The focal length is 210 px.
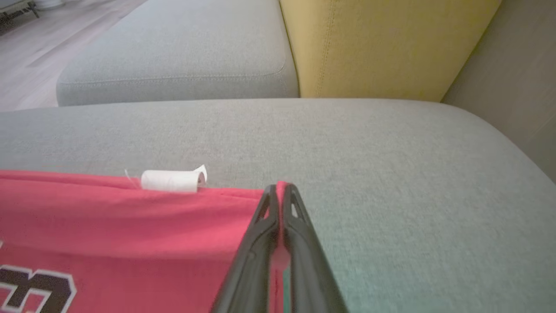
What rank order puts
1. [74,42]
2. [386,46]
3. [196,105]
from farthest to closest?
[74,42] → [386,46] → [196,105]

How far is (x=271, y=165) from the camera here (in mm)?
223

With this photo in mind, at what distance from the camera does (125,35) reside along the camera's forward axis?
51.3 cm

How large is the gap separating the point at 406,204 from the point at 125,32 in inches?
28.43

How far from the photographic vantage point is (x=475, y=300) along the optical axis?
149mm

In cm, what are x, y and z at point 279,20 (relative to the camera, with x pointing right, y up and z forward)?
(0.5, 49.8, 68.8)

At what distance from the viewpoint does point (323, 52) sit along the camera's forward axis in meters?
0.385

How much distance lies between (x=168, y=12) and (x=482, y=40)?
77.2 centimetres

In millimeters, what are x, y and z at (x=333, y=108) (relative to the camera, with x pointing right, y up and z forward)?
(82, 96, 315)

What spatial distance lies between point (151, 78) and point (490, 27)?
2.120 ft

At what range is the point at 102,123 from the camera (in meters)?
0.278

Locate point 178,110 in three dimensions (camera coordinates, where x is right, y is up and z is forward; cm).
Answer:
(-14.2, 9.0, 30.3)

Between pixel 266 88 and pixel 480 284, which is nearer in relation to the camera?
pixel 480 284

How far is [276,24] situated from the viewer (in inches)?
25.26

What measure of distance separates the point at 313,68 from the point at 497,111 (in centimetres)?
34.0

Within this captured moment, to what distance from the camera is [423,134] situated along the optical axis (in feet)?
0.900

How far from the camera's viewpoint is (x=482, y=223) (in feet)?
0.620

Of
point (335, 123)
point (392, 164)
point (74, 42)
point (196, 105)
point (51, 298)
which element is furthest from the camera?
point (74, 42)

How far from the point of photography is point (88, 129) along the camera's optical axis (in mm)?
267

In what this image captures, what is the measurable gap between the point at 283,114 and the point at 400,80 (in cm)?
27.1

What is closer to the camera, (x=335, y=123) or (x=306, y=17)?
(x=335, y=123)

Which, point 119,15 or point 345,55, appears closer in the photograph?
point 345,55

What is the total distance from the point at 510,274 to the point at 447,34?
1.240ft
